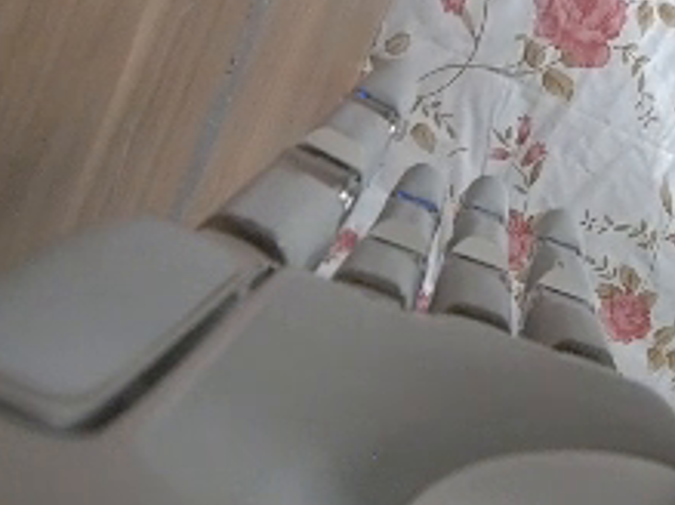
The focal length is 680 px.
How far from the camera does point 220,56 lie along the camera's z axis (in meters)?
0.31

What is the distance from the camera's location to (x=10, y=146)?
0.714 feet

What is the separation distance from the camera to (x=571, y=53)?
53.3 cm

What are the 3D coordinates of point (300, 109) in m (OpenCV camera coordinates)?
(-0.019, -0.086, 0.455)

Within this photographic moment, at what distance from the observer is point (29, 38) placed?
200 millimetres

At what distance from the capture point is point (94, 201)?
27.4 centimetres

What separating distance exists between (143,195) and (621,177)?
397 mm

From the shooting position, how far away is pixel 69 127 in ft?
0.78

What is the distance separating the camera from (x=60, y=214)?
0.26 metres

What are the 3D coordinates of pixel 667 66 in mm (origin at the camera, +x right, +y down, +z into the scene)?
(277, -145, 520)

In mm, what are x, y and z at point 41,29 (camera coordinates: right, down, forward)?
(-72, -55, 202)

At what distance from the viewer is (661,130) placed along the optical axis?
53.1 centimetres

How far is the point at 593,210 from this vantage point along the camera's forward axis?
22.15 inches
